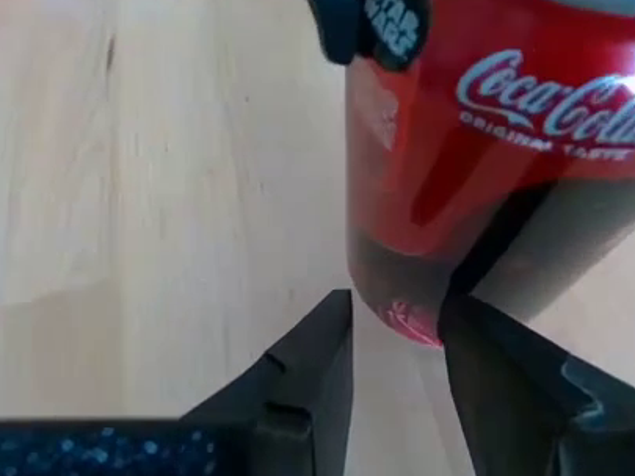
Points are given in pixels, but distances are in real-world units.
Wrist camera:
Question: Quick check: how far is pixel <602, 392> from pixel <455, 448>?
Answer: 9.2cm

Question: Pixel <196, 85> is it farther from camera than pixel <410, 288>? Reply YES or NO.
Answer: YES

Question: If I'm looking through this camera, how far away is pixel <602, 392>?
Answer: 6.2cm

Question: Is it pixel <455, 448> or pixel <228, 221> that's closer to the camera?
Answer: pixel <455, 448>

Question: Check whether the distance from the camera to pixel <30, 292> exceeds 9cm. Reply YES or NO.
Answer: YES

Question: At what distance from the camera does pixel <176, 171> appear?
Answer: 21.5cm

